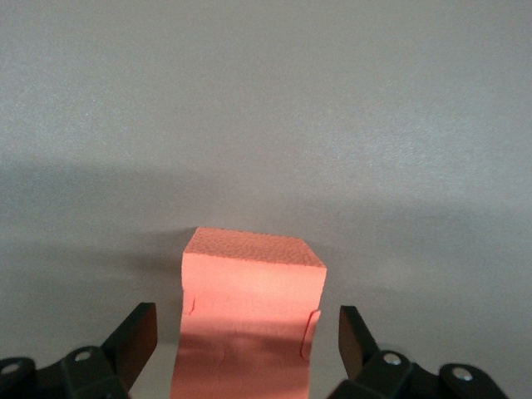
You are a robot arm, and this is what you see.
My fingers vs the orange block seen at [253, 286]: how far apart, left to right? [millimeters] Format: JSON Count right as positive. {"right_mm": 4}
